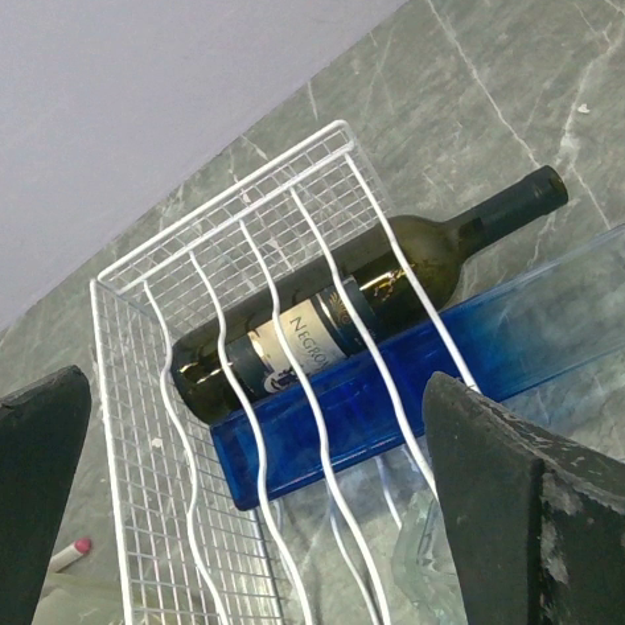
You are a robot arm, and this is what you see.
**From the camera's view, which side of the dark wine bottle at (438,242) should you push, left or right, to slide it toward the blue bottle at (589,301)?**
left

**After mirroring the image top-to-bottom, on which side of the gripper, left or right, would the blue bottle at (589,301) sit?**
right

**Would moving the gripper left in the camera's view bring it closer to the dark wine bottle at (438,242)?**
no

